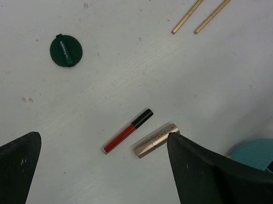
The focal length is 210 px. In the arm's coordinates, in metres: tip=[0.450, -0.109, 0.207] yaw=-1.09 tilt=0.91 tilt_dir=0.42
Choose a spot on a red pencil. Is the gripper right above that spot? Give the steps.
Red pencil: at (121, 136)
Where the gripper would land: (100, 125)
Error right in the image ≈ 0.034 m
Error up in the image ≈ -0.018 m
Image right, in the arm's axes = (cos(yaw), sin(yaw)) = (cos(-1.09), sin(-1.09)) = (0.462, -0.887)
Image up, in the arm's axes = (-sin(yaw), cos(yaw)) = (0.887, 0.462)
Move = error right × image right + error up × image up = 0.034 × (0.462, -0.887) + (-0.018) × (0.887, 0.462) = (0.000, -0.038) m
Goal = tip + move = (0.450, -0.109) + (0.000, -0.038) = (0.450, -0.147) m
Distance to move = √(0.000² + (-0.038)²) = 0.038 m
Lined up (within 0.02 m)? 0.038 ≥ 0.02, so no
